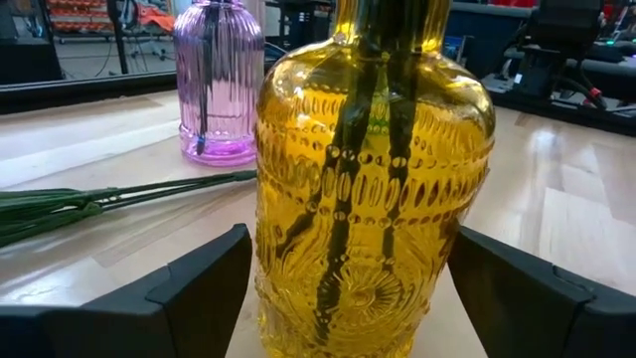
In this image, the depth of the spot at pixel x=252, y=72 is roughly 9 inches.
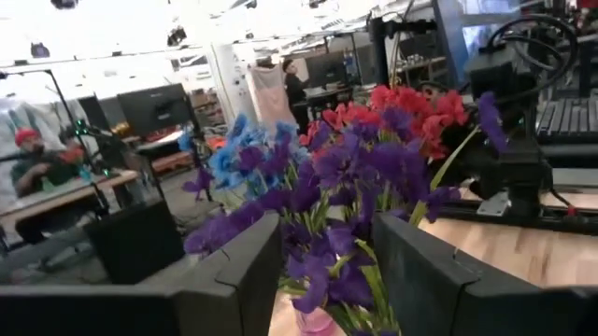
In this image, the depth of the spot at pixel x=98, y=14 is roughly 167 inches.
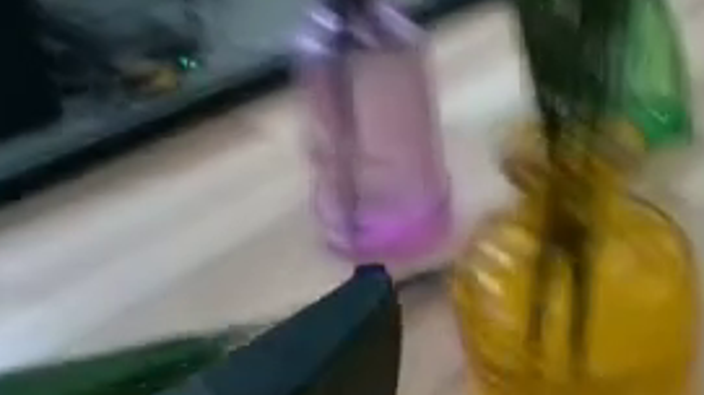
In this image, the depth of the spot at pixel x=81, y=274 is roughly 16 inches.
